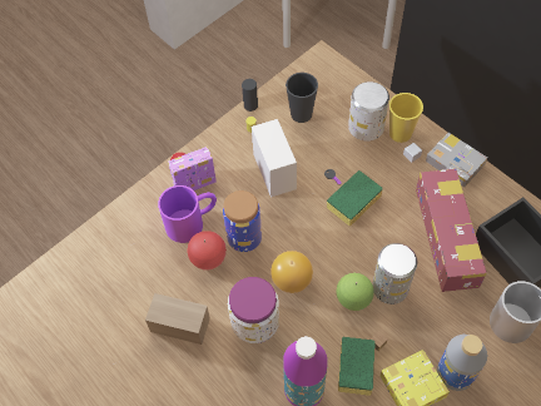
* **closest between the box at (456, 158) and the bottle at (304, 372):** The bottle.
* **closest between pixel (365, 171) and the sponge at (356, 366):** The sponge at (356, 366).
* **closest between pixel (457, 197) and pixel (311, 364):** Pixel (311, 364).
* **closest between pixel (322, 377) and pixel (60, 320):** Pixel (322, 377).
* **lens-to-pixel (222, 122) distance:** 1.6 m.
